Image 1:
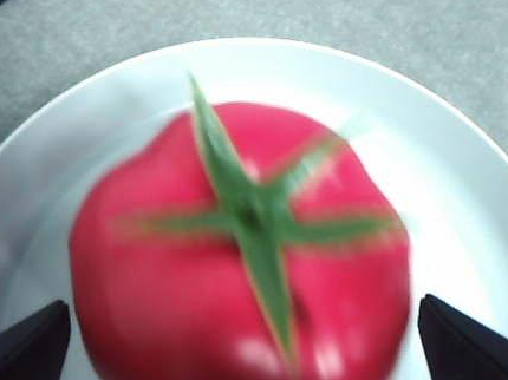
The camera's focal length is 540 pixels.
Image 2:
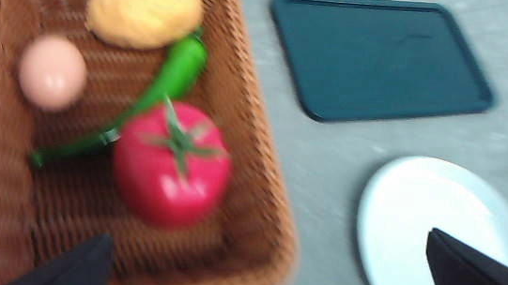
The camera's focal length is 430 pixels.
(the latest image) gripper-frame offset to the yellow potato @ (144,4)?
3.9 inches to the left, 2.1 inches up, 9.4 inches forward.
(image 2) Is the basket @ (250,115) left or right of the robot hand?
Left.
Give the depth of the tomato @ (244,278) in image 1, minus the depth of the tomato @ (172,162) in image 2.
-6.5 inches.
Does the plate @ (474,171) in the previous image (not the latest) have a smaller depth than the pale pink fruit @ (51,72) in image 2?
Yep.
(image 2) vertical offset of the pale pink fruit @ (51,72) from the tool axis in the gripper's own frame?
0.4 inches up.
